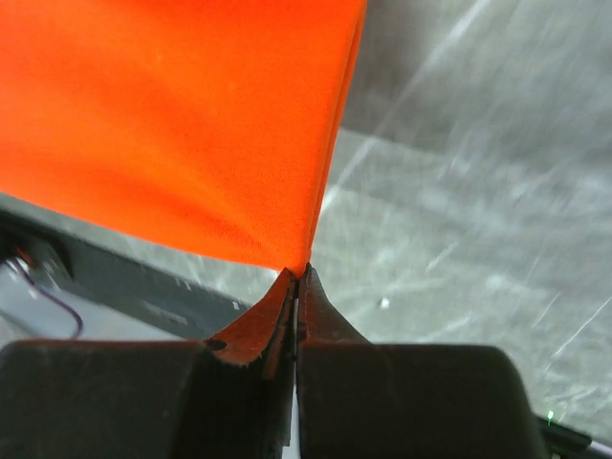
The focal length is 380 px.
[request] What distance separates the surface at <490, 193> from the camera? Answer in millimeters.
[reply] 188 mm
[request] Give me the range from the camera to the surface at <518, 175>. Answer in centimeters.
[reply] 17.7 cm
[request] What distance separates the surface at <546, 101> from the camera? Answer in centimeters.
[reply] 15.2 cm
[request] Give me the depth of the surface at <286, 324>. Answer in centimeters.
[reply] 9.1 cm
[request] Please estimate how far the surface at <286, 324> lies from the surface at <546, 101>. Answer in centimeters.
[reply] 14.1 cm
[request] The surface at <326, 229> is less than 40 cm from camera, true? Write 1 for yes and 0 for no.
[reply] 1
